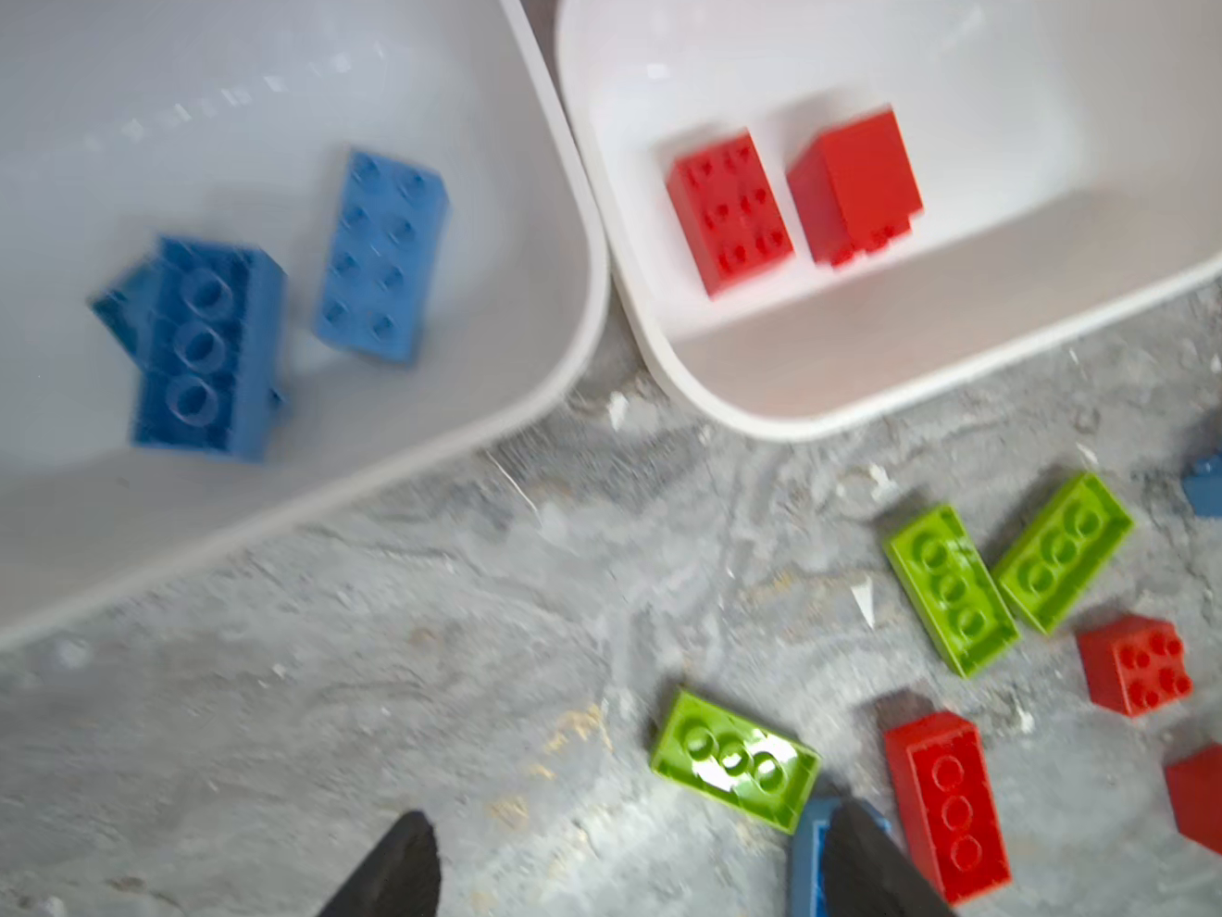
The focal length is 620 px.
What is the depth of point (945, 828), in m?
0.250
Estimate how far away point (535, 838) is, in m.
0.246
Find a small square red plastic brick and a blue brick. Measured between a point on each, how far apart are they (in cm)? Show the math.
Small square red plastic brick: pixel (717, 185), depth ≈ 23.5 cm
Blue brick: pixel (397, 201), depth ≈ 21.6 cm
Offset in the image plane ≈ 11.5 cm
Depth offset = 23.5 − 21.6 = 1.9 cm
Straight-line distance = √(offset in the image plane² + depth offset²) = √(11.5² + 1.9²) = 11.7 cm
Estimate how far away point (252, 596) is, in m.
0.231
